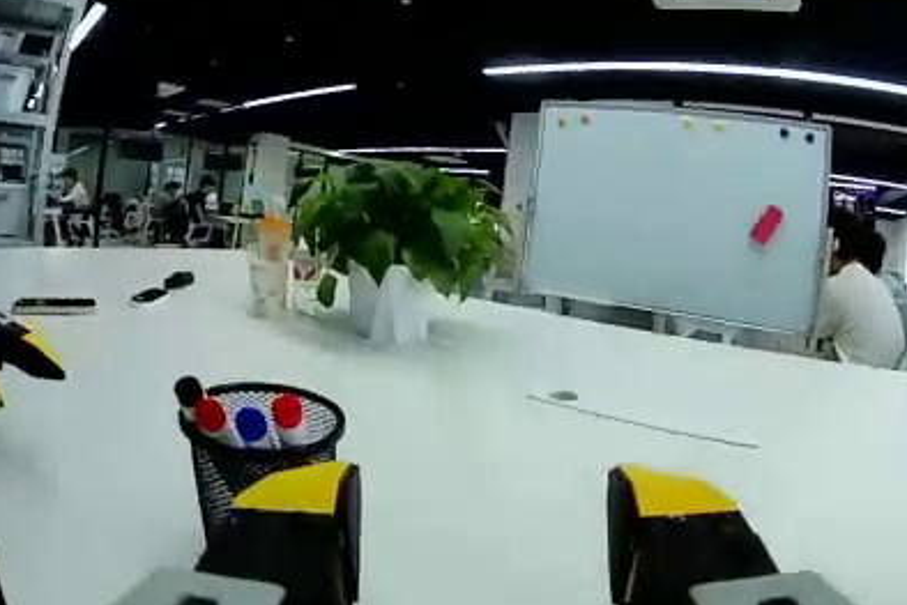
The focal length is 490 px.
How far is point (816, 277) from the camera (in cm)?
108.6
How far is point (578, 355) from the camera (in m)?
0.829
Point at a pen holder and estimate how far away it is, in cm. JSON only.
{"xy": [229, 470], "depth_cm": 18.6}
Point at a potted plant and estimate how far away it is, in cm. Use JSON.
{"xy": [413, 231], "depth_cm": 72.6}
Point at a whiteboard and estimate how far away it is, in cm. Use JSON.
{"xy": [652, 196], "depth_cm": 132.6}
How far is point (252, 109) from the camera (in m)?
5.490
